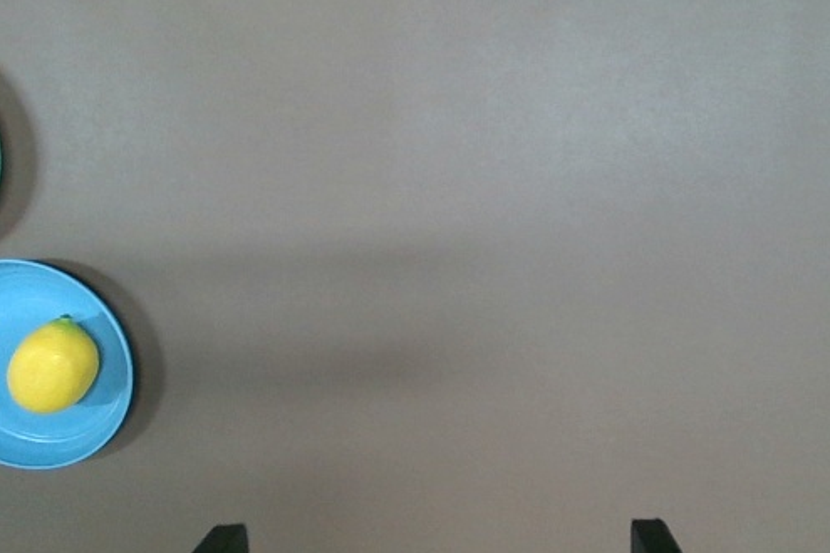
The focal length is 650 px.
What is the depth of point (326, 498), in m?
0.629
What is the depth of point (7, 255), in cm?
58.6
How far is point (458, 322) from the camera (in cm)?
59.1
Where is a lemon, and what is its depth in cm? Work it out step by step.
Location: (54, 362)
Edges: (18, 403), (87, 333)
Span in pixels = √((87 − 18)² + (403 − 333)²) = 98 px
Physical span ≈ 8.2 cm
Depth = focal length × physical span / span in pixels = 650 × 8.2 / 98 = 54.4 cm
